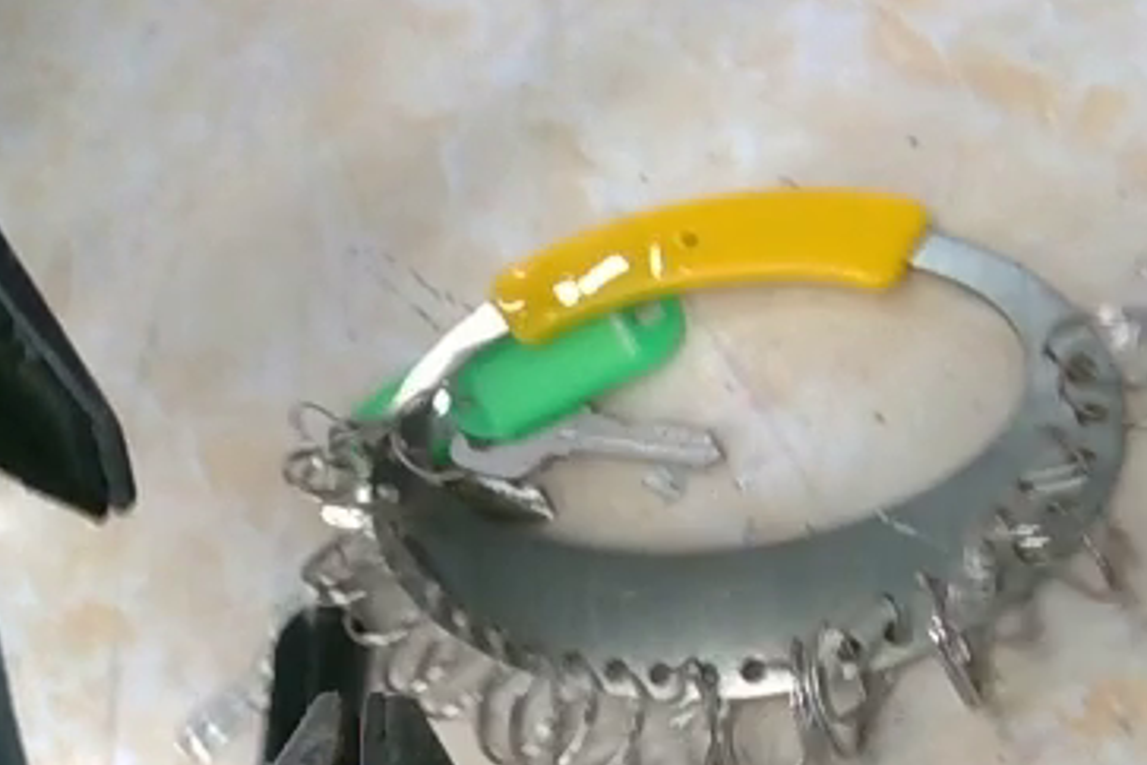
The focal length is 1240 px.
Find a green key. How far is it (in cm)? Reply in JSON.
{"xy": [516, 390], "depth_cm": 24.5}
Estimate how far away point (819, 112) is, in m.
0.236
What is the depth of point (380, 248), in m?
0.281
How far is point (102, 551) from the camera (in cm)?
30.0
